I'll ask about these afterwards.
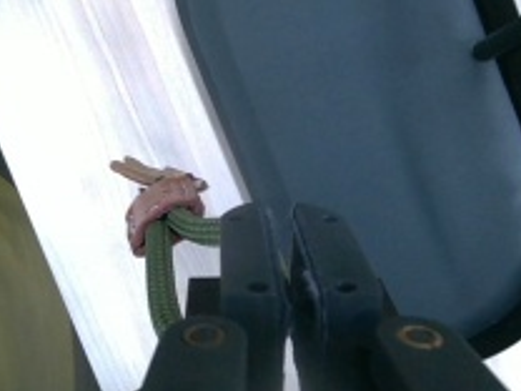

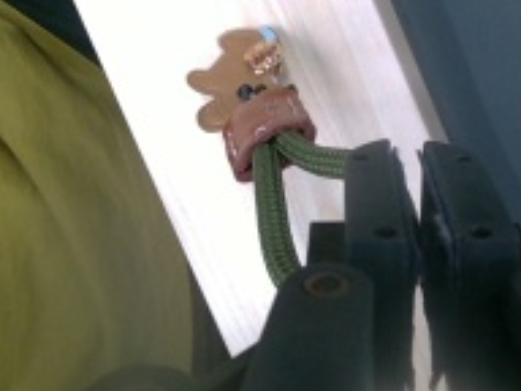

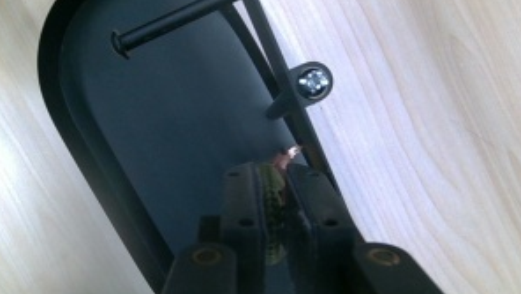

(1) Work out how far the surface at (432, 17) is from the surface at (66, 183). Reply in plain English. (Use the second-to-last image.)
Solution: In the real scene, the surface at (432, 17) and the surface at (66, 183) are separated by 20.7cm, point to point.
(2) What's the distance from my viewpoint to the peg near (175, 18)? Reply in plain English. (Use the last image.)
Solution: The estimated depth of the peg near (175, 18) from the camera is 11.2cm.
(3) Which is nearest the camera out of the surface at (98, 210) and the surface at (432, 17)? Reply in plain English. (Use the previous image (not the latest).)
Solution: Between the surface at (98, 210) and the surface at (432, 17), the one closer to the camera is the surface at (432, 17).
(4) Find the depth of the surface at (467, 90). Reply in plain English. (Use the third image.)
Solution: The camera is separated from the surface at (467, 90) by 30.4cm.
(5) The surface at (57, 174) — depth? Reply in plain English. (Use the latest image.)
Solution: The surface at (57, 174) has a depth from the camera of 29.5cm.
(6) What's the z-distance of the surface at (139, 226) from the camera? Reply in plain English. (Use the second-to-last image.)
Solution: The z-distance from the camera to the surface at (139, 226) is 33.9cm.
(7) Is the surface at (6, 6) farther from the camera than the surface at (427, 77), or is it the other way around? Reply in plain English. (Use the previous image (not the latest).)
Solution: Out of the surface at (6, 6) and the surface at (427, 77), the one further from the camera is the surface at (6, 6).
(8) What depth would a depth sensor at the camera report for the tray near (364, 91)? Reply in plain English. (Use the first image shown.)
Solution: The tray near (364, 91) is at a depth of 30.5cm.
